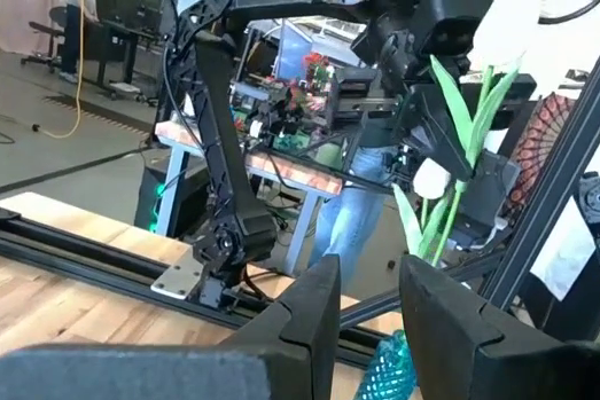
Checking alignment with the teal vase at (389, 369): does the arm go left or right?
right
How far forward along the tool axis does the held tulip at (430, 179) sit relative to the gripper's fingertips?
approx. 22.4 centimeters
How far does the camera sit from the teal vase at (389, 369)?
approx. 39.3 centimeters
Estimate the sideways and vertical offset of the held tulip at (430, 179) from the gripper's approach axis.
right: 7.0 centimeters, then down: 3.2 centimeters
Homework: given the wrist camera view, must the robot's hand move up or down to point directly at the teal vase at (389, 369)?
down
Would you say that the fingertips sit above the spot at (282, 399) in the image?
yes
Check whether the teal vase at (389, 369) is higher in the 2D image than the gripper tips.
no
